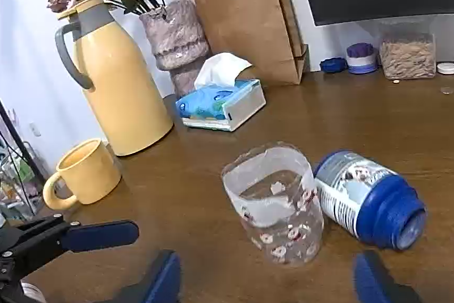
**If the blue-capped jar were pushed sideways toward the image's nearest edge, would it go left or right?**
right

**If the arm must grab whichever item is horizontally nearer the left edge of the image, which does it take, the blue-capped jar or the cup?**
the cup

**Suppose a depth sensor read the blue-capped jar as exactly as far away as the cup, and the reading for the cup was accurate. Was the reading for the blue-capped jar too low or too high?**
too high

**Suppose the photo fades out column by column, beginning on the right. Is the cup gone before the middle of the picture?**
no

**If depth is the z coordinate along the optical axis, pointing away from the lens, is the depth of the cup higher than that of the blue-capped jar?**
yes

